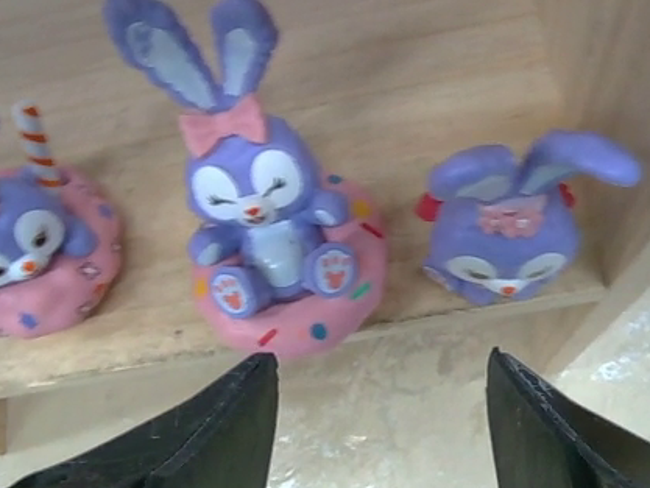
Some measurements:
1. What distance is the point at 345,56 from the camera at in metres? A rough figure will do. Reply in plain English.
Maybe 0.22 m.
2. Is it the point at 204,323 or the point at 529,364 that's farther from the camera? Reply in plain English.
I think the point at 529,364.
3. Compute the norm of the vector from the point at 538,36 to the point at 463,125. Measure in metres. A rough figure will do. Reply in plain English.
0.04 m or so.
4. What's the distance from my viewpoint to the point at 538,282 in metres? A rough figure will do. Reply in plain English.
Roughly 0.16 m from the viewpoint.
